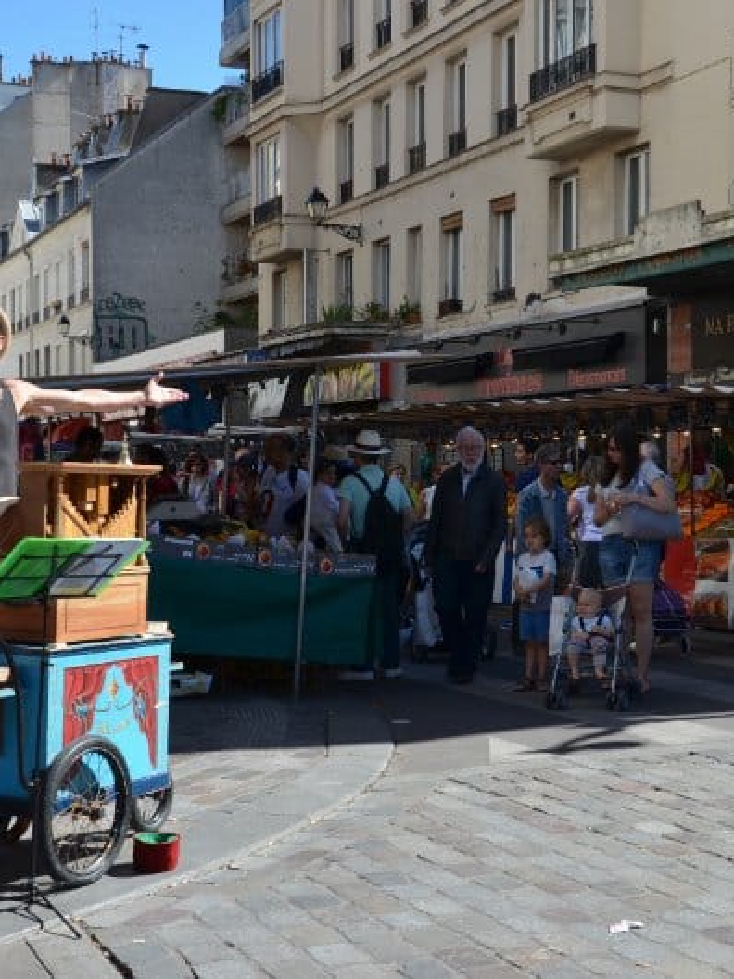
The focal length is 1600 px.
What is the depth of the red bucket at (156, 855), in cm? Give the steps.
Edge pixels: (132, 852), (180, 852)
Physical span ~ 18.0 cm
Span in the image = 180 - 132 = 48 px
Depth = focal length * physical span / span in the image = 1600 * 18.0 / 48 = 600.0 cm
